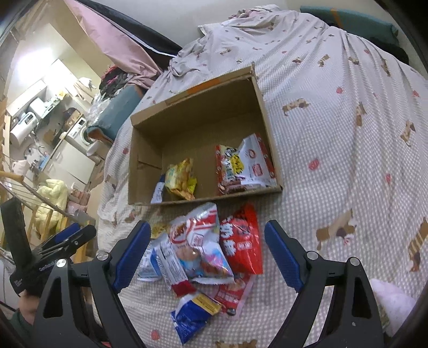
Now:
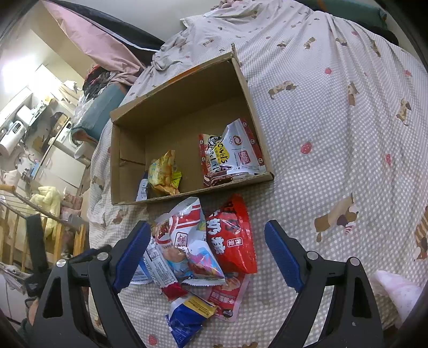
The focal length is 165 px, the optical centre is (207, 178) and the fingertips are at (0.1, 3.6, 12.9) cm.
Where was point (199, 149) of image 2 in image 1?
[215, 159]
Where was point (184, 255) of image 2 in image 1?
[199, 254]
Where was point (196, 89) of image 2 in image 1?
[217, 102]
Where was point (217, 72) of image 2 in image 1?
[237, 88]
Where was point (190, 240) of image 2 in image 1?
[205, 242]
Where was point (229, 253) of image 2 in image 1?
[239, 255]
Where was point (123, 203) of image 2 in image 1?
[140, 203]
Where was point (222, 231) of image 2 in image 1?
[234, 235]
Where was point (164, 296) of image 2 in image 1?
[172, 293]
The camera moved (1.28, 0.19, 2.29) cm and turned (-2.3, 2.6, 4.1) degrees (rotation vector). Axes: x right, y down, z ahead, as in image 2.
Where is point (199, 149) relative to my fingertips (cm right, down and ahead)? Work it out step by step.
In image 1: (215, 159)
Lens distortion: small
With the camera's turn undone = (215, 159) rotated by (2.3, -2.6, -4.1) degrees = (206, 152)
Parallax in x = 206 − 199 = 7 px, too small to triangulate
Depth by eye ≈ 31.5 cm
Right of the camera = (x − centre x) × depth / focal length = (199 − 207) × 31.5 / 165 = -1.5 cm
Down from the camera = (y − centre y) × depth / focal length = (149 − 178) × 31.5 / 165 = -5.5 cm
From the fingertips = (right, down, depth) − fingertips = (-1.5, -5.5, 31.5) − (0.1, 3.6, 12.9) = (-1.6, -9.1, 18.6) cm
Between the fingers? no
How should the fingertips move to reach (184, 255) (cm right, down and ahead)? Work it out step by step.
In image 1: (199, 254)
Lens distortion: too large to triangulate
Depth by eye ≈ 18.0 cm
Right of the camera ≈ -2.7 cm
Down from the camera ≈ 9.2 cm
From the fingertips = (right, down, depth) − fingertips = (-2.7, 9.2, 18.0) − (0.1, 3.6, 12.9) = (-2.8, 5.6, 5.1) cm
Between the fingers? no
